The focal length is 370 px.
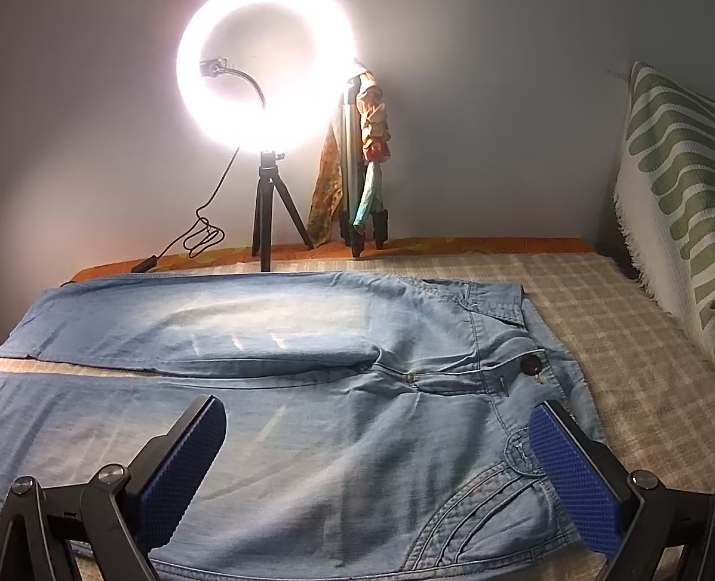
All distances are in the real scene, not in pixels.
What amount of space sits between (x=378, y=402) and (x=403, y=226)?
1.330ft

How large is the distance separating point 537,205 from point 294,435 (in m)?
0.60

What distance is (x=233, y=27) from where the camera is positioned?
0.41 m

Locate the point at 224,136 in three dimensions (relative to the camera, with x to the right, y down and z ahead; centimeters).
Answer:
(-20.4, -23.3, 50.2)

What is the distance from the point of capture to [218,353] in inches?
16.78

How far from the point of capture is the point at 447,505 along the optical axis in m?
0.26

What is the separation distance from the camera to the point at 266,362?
39.6cm

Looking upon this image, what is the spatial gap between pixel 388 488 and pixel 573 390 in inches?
8.78

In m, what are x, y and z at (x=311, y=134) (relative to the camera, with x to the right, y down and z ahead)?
(-0.080, -0.265, 0.586)

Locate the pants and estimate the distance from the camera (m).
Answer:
[312,450], 0.313 m

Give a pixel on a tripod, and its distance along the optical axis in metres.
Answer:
[266,200], 0.566 metres

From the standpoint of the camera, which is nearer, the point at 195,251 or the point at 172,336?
the point at 172,336

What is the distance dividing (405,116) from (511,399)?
1.540 feet

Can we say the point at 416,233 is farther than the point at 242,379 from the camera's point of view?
Yes

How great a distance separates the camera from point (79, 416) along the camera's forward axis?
33.1 cm

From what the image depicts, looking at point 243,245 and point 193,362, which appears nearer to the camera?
point 193,362

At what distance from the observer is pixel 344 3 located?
45.3 cm

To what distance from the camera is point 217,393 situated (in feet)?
1.22

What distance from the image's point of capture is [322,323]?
0.48 metres
